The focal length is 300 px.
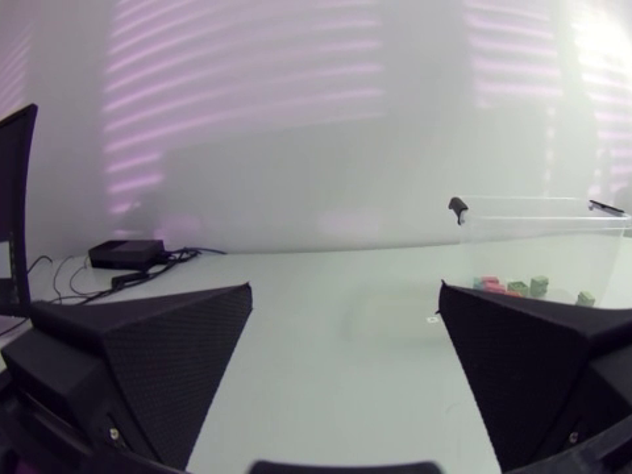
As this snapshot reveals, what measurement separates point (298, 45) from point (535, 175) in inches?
31.30

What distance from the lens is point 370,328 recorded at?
0.437 meters

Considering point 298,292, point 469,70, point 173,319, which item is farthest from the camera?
point 469,70

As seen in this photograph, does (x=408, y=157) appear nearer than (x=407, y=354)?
No

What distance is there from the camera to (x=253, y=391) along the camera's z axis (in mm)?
320

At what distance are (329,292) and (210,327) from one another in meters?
0.498

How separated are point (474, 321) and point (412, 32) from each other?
0.836m

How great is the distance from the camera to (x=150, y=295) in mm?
575

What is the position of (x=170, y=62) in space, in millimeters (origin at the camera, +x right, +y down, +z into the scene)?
(-454, -509, 710)

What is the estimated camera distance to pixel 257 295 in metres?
0.575

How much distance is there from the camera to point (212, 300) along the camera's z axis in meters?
0.082

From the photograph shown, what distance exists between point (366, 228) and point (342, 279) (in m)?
0.224

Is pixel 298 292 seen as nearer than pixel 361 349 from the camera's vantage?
No

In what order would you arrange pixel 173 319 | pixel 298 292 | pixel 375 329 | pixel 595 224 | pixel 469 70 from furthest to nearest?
1. pixel 469 70
2. pixel 298 292
3. pixel 375 329
4. pixel 595 224
5. pixel 173 319

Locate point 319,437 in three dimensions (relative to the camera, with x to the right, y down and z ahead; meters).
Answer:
(-0.002, 0.200, 0.249)

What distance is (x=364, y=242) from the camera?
810mm

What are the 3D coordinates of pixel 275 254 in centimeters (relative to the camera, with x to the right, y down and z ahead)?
(-11.0, 4.9, 81.1)

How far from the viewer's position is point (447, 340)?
14.85 inches

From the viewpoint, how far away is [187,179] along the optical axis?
31.59 inches

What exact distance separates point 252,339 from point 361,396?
19.6 cm

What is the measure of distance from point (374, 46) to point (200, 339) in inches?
32.03

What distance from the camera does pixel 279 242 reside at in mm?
829
